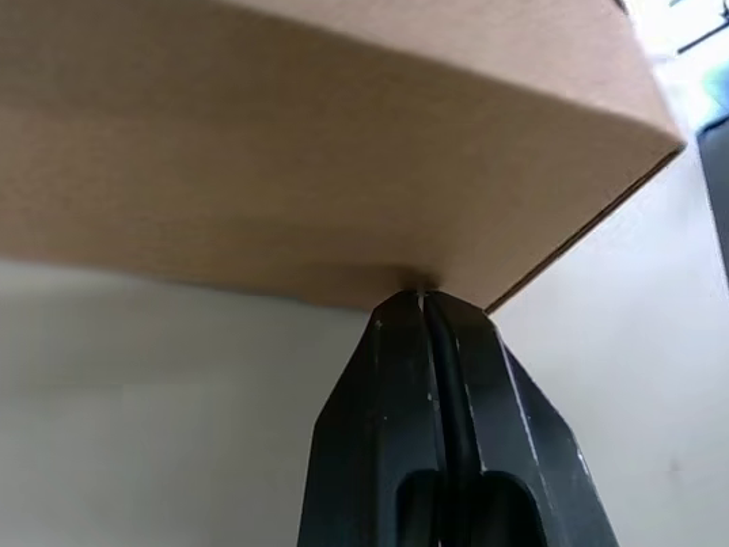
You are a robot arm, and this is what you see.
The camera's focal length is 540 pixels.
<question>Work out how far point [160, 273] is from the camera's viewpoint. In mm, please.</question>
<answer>~91 millimeters</answer>
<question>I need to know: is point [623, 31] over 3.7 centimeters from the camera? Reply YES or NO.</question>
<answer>YES</answer>
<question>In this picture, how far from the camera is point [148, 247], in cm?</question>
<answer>~8.2 centimeters</answer>
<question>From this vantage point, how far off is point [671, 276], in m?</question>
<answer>~0.154 meters</answer>
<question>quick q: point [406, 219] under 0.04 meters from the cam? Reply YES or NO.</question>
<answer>NO</answer>
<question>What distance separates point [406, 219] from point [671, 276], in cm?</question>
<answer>~11.6 centimeters</answer>
